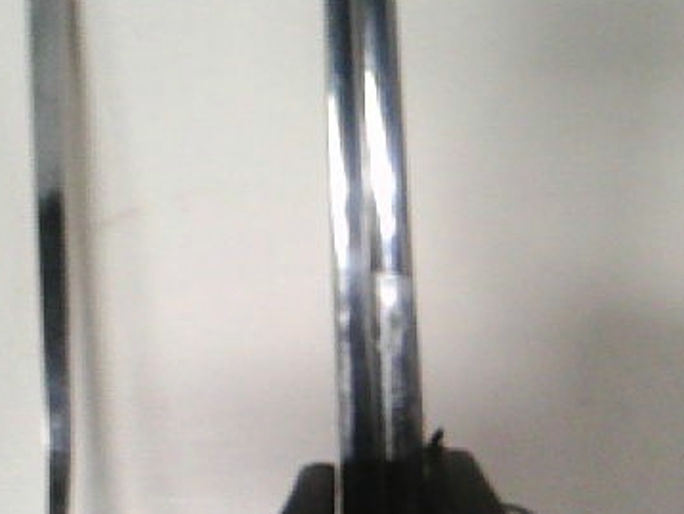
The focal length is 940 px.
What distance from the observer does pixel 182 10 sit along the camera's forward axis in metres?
0.206

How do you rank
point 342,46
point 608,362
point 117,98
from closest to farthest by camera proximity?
point 342,46, point 608,362, point 117,98

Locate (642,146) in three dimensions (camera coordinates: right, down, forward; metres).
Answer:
(0.060, -0.022, 0.186)

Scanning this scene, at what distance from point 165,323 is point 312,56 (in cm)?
6.5

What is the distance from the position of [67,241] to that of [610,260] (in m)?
0.114

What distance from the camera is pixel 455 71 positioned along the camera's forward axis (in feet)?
0.638

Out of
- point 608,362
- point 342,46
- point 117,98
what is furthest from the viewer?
point 117,98

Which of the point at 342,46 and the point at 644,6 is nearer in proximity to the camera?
the point at 342,46

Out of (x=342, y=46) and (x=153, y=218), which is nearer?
(x=342, y=46)

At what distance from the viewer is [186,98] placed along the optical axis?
0.669 feet

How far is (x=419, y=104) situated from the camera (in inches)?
7.68

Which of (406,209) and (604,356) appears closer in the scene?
(406,209)

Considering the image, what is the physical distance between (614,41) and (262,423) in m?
0.106

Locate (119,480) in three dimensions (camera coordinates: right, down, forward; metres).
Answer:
(-0.047, 0.047, 0.200)

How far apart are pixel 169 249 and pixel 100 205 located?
1.8 cm

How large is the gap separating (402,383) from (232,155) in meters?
0.108

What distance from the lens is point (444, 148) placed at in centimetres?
19.4

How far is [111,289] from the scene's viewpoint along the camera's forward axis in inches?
8.01

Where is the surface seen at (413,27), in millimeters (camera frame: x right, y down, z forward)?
(15, -48, 197)

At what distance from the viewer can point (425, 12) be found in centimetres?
19.6

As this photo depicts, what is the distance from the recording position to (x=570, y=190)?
0.188 m

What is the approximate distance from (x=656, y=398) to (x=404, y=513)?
0.096m

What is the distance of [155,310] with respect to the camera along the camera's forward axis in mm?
201
